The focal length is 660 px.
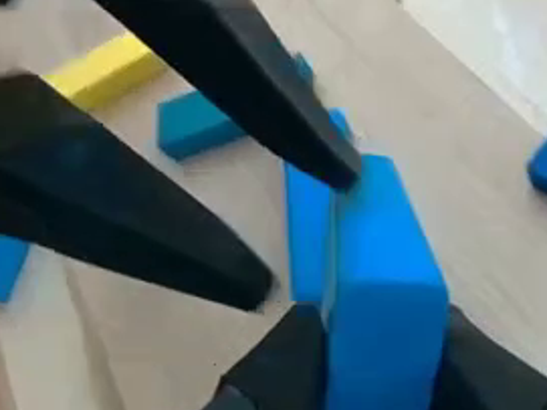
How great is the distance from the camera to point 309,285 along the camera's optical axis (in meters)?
0.224

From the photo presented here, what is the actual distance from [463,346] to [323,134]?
0.040 meters

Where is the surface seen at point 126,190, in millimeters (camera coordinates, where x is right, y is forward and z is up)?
(-27, 121, 2)

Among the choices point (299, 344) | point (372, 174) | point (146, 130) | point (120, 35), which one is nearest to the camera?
point (299, 344)

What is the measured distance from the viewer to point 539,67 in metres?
0.239

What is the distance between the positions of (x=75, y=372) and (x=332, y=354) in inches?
8.55

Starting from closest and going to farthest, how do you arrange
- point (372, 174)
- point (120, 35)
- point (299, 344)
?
point (299, 344) → point (372, 174) → point (120, 35)

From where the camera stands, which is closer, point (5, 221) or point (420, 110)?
point (5, 221)

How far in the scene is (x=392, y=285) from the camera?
8.2 centimetres

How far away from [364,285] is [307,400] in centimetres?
1.8

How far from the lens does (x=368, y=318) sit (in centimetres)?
8.4

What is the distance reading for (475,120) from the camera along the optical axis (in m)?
0.242

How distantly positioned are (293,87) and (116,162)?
42mm

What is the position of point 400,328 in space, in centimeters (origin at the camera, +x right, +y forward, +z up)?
(1.7, 8.4, -1.6)

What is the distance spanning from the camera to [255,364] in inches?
3.13

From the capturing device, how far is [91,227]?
0.365 feet

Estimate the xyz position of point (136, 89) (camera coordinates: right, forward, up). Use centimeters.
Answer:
(-6.9, 33.9, 5.8)

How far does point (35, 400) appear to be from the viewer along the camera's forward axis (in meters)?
0.280

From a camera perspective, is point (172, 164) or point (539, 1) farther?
point (172, 164)

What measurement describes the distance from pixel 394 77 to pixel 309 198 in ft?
0.223

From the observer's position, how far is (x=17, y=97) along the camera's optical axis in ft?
0.429

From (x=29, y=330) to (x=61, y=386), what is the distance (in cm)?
3.7

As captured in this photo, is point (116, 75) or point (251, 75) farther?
point (116, 75)
